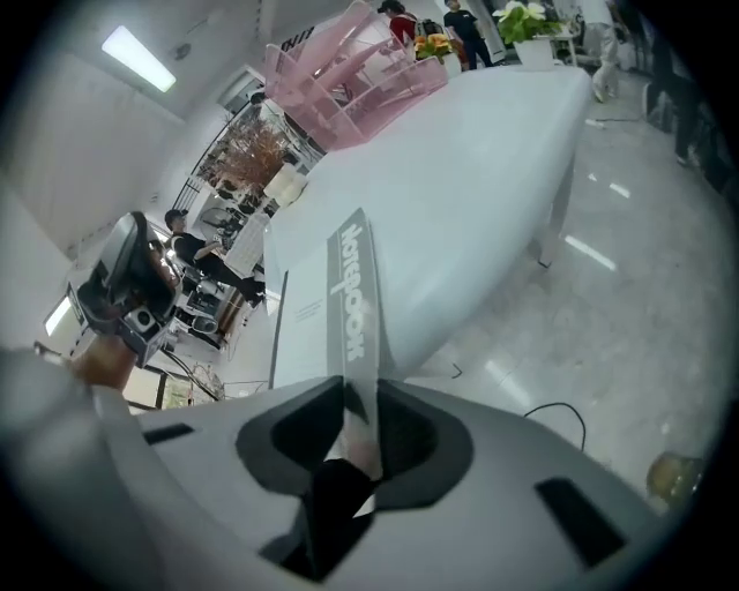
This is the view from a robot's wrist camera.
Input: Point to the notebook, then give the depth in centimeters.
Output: x=310, y=303, 17.4cm
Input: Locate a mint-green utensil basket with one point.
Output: I can't spot any mint-green utensil basket.
